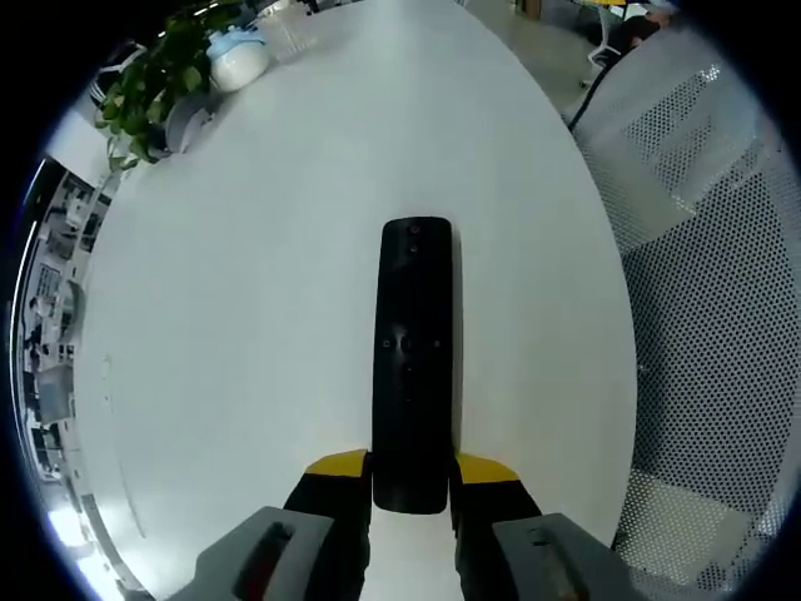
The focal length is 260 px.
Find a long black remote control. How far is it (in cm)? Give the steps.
Pixel: (413, 353)
Edges: (374, 364), (452, 364)
Apparent size = 452 - 374 = 78 px
Real size ≈ 3.5 cm
Depth = focal length * real size / apparent size = 260 * 3.5 / 78 = 11.7 cm
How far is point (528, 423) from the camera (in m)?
0.12
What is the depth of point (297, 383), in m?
0.14
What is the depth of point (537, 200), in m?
0.15
